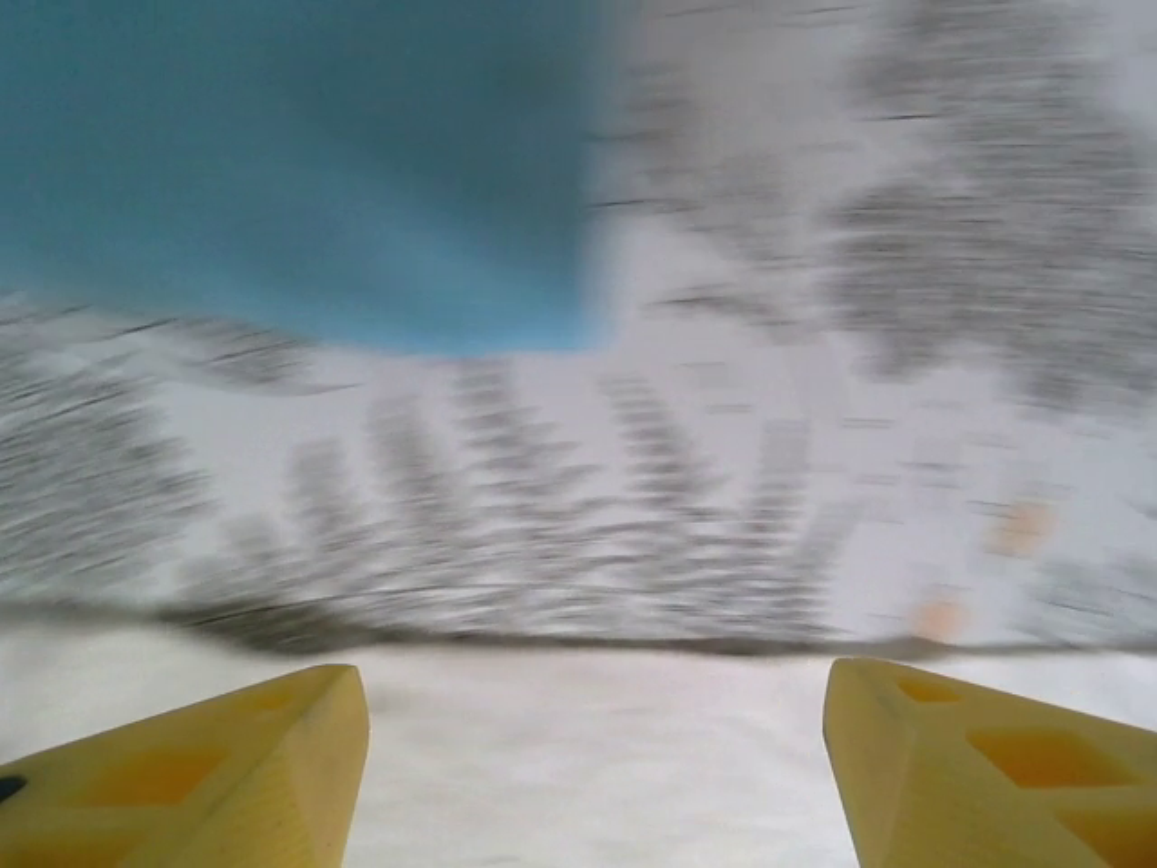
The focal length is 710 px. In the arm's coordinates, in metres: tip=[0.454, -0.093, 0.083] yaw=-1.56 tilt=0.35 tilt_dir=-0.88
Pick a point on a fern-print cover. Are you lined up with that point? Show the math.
Fern-print cover: at (861, 420)
Spot straight below the gripper: (514, 526)
Offset right in the image ~ 0.085 m
Offset up in the image ~ 0.018 m
Image right, in the arm's axes = (cos(yaw), sin(yaw)) = (cos(-1.56), sin(-1.56)) = (0.011, -1.000)
Image up, in the arm's axes = (-sin(yaw), cos(yaw)) = (1.000, 0.011)
Move = offset right * image right + offset up * image up = 0.085 * (0.011, -1.000) + 0.018 * (1.000, 0.011) = (0.019, -0.085) m
New position = tip + move = (0.454, -0.093) + (0.019, -0.085) = (0.473, -0.178) m
Distance to move = sqrt(0.019**2 + (-0.085)**2) = 0.087 m
Lined up (within 0.02 m)? 0.087 >= 0.02, so no
